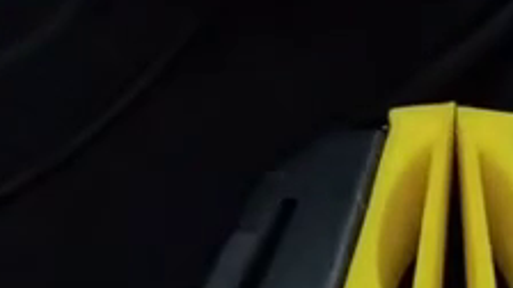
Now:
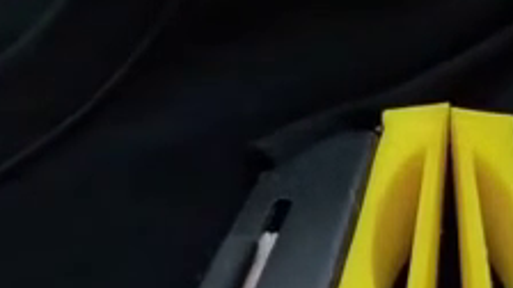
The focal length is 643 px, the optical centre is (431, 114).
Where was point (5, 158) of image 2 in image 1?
[58, 146]
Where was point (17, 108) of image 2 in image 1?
[67, 85]
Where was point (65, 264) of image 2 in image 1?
[142, 265]
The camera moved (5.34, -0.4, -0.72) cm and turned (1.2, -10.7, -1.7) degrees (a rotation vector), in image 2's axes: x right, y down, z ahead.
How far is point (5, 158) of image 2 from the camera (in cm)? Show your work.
Match in image 1: (58, 146)
Lens distortion: too large to triangulate
Depth by eye ≈ 14.3 cm
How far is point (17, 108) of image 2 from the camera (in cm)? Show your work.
Match in image 1: (67, 85)
Lens distortion: too large to triangulate
Depth by eye ≈ 14.7 cm
